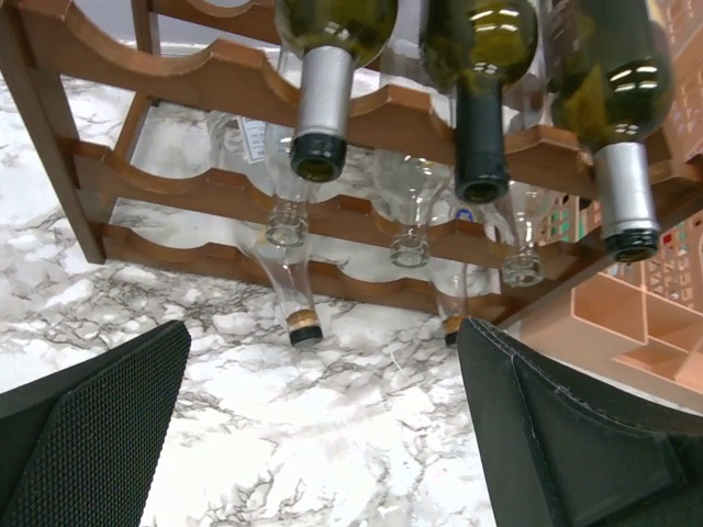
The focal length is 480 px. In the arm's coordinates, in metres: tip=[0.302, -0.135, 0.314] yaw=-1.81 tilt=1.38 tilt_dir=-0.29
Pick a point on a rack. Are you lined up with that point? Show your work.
Rack: pixel (47, 43)
Spot straight below the gripper: (241, 456)
Gap right in the picture ≈ -0.132 m
Gap up in the picture ≈ 0.159 m
Picture right, in the arm's axes = (cos(yaw), sin(yaw)) = (cos(-1.81), sin(-1.81)) = (-0.237, -0.972)
Picture up, in the arm's axes = (-sin(yaw), cos(yaw)) = (0.972, -0.237)
Move = gap right × picture right + gap up × picture up = -0.132 × (-0.237, -0.972) + 0.159 × (0.972, -0.237) = (0.186, 0.091) m
Target = tip + move = (0.302, -0.135) + (0.186, 0.091) = (0.488, -0.044) m
Distance to move = √(0.186² + 0.091²) = 0.207 m
Lined up (within 0.02 m)? 0.207 ≥ 0.02, so no
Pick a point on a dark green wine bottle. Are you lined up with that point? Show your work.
Dark green wine bottle: pixel (478, 43)
Spot straight below the gripper: (241, 456)
Gap right in the picture ≈ 0.094 m
Gap up in the picture ≈ 0.192 m
Picture right, in the arm's axes = (cos(yaw), sin(yaw)) = (cos(-1.81), sin(-1.81)) = (-0.237, -0.972)
Picture up, in the arm's axes = (-sin(yaw), cos(yaw)) = (0.972, -0.237)
Move = gap right × picture right + gap up × picture up = 0.094 × (-0.237, -0.972) + 0.192 × (0.972, -0.237) = (0.164, -0.137) m
Target = tip + move = (0.302, -0.135) + (0.164, -0.137) = (0.466, -0.272) m
Distance to move = √(0.164² + (-0.137)²) = 0.214 m
Lined up (within 0.02 m)? 0.214 ≥ 0.02, so no
